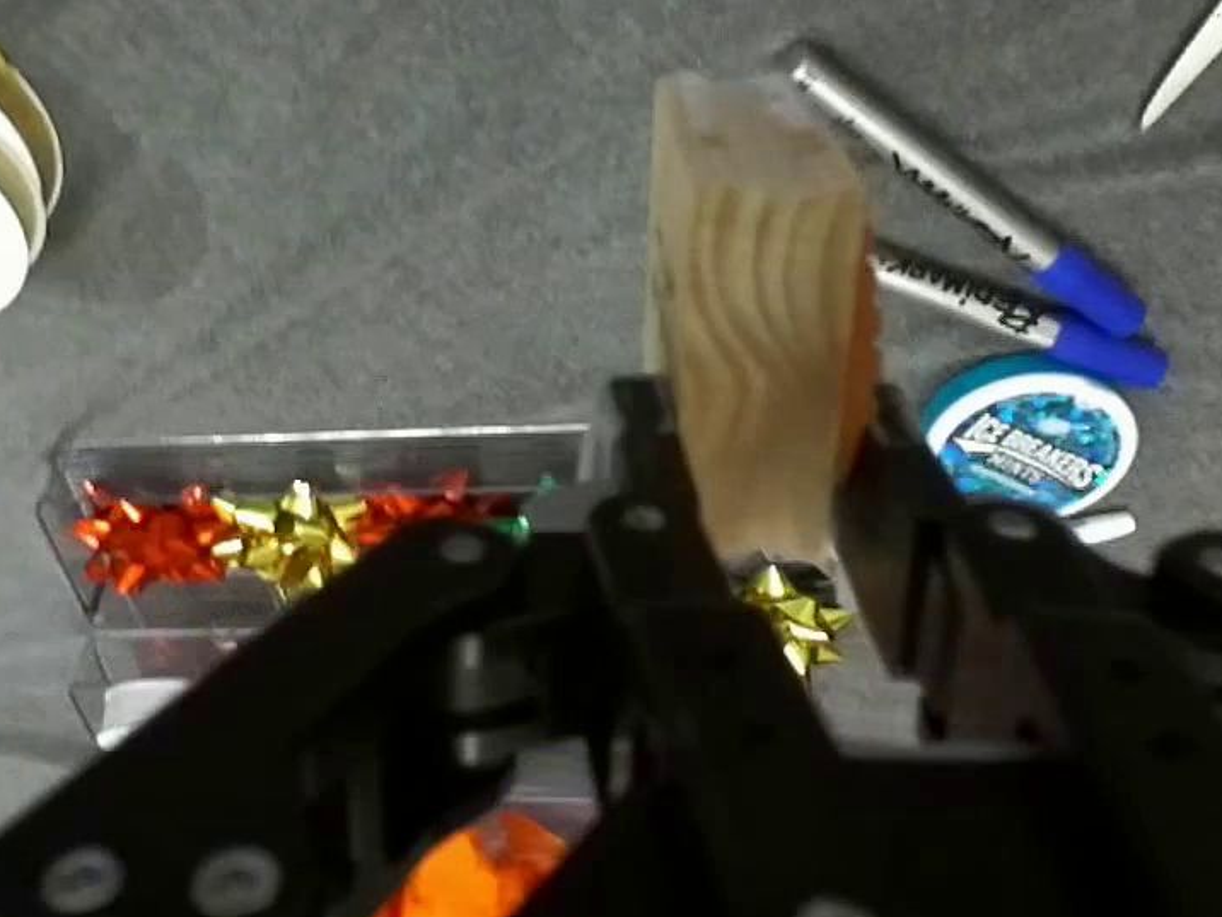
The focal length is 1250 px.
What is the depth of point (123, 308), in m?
0.49
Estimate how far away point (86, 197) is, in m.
0.46
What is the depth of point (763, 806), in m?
0.08
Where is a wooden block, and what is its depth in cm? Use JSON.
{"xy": [760, 309], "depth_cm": 15.4}
